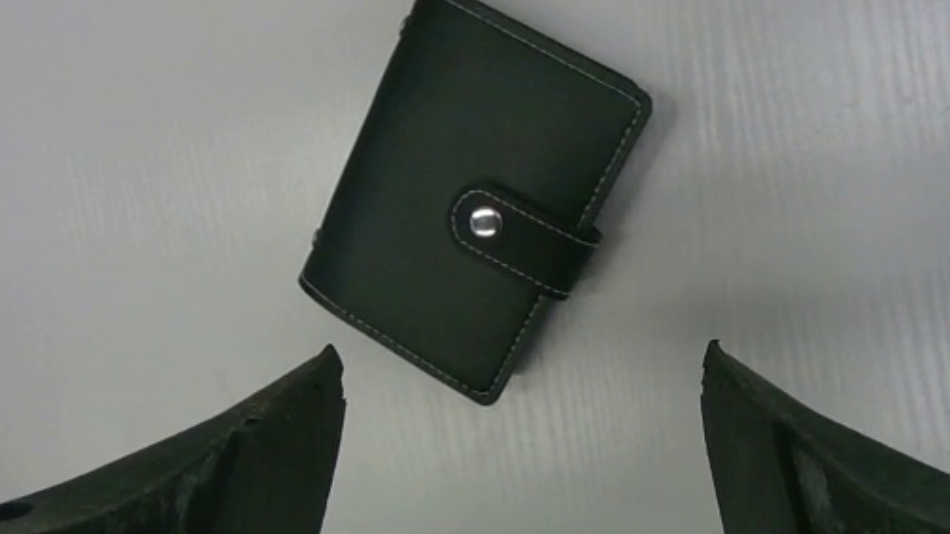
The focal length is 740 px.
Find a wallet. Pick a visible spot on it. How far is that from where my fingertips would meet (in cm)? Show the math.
Where the fingertips would meet: at (520, 374), depth ≈ 14.9 cm
Wallet: at (497, 134), depth ≈ 20.8 cm
Ahead = object depth - fingertip depth = 20.8 - 14.9 = 5.9 cm
Right of the fingertips ≈ -0.9 cm
Down from the fingertips ≈ -5.9 cm
Distance = sqrt(ahead^2 + right^2 + down^2) = sqrt(5.9^2 + (-0.9)^2 + (-5.9)^2) = 8.4 cm
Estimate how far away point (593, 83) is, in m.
0.198
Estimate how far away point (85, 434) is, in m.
0.296
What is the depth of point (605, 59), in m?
0.213
